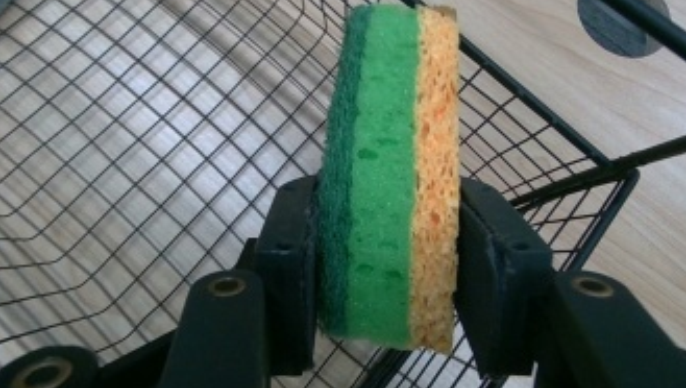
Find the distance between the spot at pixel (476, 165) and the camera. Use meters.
0.199 m
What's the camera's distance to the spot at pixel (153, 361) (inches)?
2.7 in
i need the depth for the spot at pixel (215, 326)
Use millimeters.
62 mm
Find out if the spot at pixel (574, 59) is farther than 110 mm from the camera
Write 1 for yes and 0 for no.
1
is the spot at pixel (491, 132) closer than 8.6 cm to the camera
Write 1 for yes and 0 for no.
0
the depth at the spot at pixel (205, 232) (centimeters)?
18.1 cm
